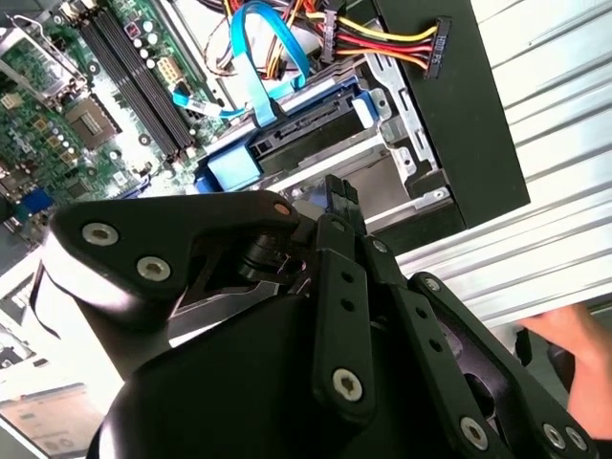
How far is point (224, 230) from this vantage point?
96 mm

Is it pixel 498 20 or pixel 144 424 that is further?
pixel 498 20

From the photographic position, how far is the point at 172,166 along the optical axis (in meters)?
0.382

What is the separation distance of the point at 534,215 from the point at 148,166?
0.400 meters

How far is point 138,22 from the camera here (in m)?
0.316

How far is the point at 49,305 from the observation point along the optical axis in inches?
2.95

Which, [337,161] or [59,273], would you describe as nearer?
[59,273]

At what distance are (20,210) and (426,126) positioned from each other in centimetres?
40.7

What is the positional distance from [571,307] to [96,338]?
0.634 m

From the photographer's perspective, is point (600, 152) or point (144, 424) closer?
point (144, 424)

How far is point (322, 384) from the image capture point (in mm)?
63

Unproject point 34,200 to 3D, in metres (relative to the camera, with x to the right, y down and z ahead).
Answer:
(-0.293, -0.030, 0.406)

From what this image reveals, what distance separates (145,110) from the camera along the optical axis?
1.151ft

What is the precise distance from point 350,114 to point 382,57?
0.120ft

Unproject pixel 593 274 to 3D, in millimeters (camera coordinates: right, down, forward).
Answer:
(321, 53, 416)

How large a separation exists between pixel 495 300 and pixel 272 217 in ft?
1.381

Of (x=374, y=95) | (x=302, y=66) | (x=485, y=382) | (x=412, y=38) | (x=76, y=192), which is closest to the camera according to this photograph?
(x=485, y=382)

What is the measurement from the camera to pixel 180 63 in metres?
0.332

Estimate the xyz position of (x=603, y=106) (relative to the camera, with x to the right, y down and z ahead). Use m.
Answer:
(0.267, -0.108, 0.334)

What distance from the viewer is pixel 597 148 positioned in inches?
13.87

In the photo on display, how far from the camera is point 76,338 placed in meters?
0.071

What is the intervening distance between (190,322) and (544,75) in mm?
357

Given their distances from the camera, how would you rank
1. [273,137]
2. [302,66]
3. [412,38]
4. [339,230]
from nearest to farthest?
[339,230], [412,38], [273,137], [302,66]
